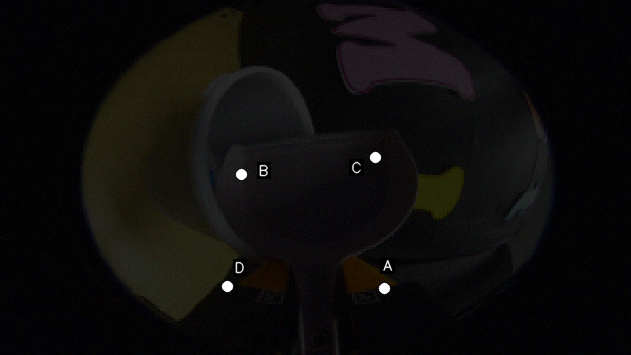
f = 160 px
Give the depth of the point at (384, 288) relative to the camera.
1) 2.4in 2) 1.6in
1
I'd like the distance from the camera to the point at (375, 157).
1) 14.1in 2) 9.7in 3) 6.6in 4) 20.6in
3
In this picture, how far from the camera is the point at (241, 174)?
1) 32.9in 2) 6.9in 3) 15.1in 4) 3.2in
2
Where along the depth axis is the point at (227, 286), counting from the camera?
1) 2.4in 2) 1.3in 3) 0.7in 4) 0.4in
1
